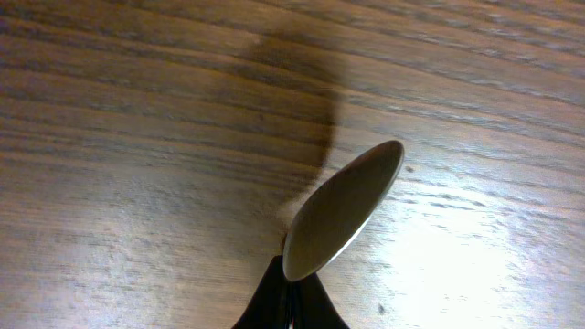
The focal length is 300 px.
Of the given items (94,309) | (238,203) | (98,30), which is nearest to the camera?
(98,30)

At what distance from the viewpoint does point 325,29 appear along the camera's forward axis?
6.6cm

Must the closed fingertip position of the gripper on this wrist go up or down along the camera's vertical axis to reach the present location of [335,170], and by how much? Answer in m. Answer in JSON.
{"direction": "up", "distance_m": 0.032}

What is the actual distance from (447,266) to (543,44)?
73mm

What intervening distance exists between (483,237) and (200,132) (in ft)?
0.31

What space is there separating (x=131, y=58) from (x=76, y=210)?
1.98 inches

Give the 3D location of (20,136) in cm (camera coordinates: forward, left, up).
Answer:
(7.5, 6.9, 0.7)

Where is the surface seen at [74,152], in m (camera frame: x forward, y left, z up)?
(0.077, 0.058, 0.003)

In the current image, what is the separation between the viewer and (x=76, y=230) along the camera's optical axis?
9.0 centimetres

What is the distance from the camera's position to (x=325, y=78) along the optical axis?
7.1cm

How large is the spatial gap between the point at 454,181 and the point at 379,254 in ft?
0.11

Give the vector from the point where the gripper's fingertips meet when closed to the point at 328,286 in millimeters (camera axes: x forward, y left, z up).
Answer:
(10, -14, -10)

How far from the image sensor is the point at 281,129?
7.7 cm

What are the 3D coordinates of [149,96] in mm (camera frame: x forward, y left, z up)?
(71, 35, 17)

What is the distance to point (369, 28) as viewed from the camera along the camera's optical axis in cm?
6.6

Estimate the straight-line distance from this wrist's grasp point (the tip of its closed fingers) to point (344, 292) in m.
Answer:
0.03

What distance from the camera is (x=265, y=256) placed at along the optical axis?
3.85 inches

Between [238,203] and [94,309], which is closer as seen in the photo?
[238,203]

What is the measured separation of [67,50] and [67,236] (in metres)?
0.06

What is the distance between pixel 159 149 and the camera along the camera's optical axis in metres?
0.08

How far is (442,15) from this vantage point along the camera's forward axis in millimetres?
65

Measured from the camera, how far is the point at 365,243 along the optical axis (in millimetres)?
96

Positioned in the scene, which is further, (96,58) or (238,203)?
(238,203)

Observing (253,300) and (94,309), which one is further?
(94,309)

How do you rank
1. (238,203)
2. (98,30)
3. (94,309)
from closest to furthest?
(98,30) < (238,203) < (94,309)

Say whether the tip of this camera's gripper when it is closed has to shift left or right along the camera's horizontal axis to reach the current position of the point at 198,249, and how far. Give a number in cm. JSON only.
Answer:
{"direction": "left", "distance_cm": 2.9}

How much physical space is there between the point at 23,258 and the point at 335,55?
0.374ft
